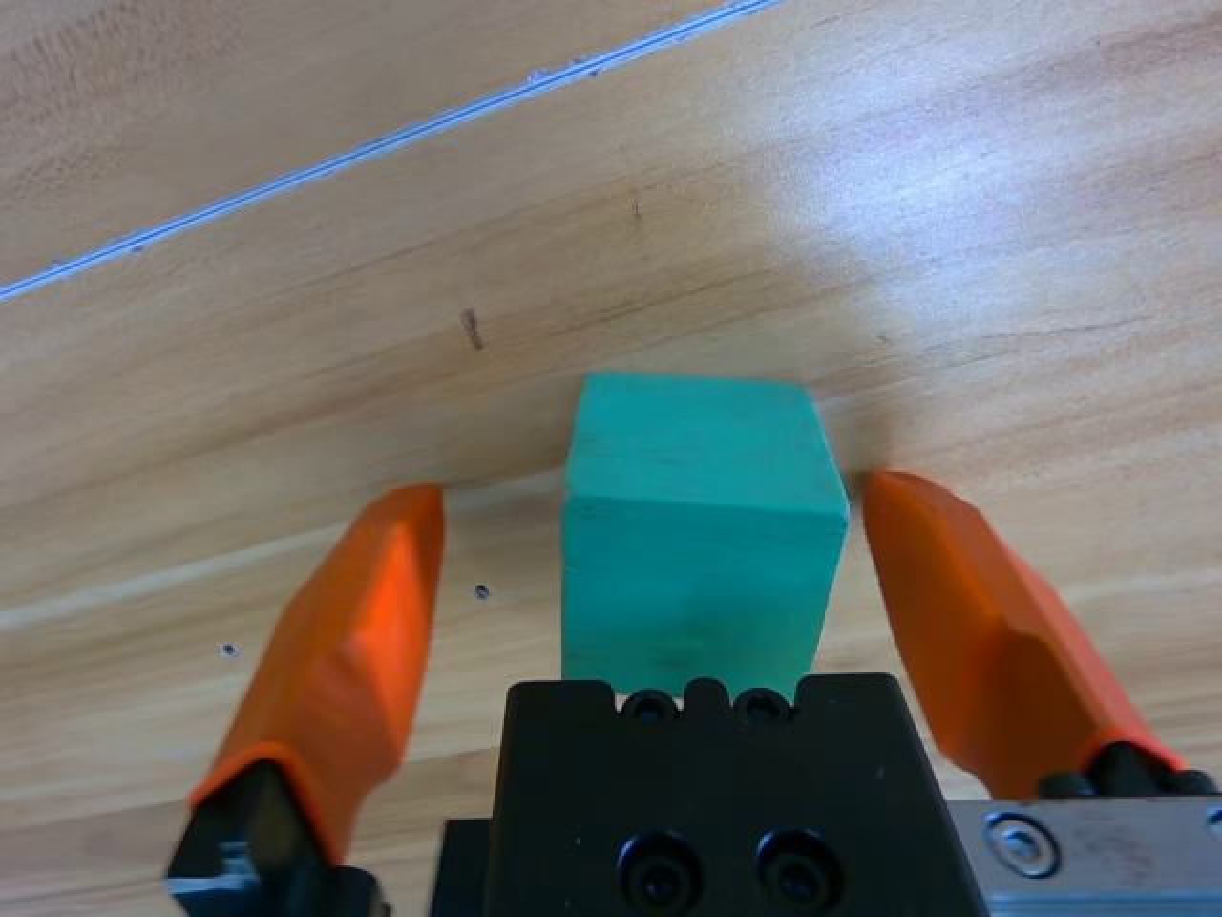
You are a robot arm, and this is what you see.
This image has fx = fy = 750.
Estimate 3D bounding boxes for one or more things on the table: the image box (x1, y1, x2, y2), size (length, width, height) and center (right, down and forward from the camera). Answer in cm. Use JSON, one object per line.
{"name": "teal wooden block", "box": [563, 374, 848, 695], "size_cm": [3.9, 3.5, 4.4], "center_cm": [1.4, 1.0, 12.9]}

